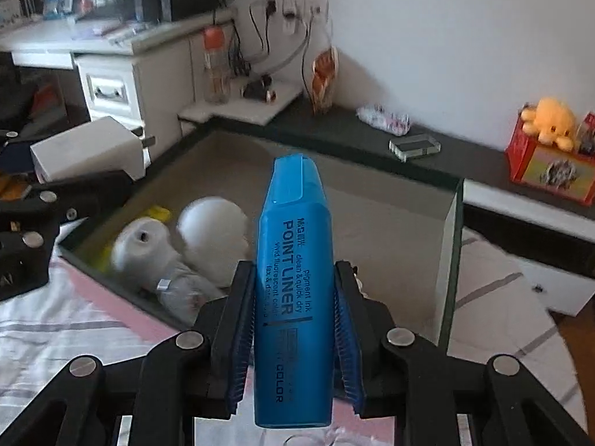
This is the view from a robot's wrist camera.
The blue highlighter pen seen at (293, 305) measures 0.9 inches across.
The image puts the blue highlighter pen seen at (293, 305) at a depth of 3.7 inches.
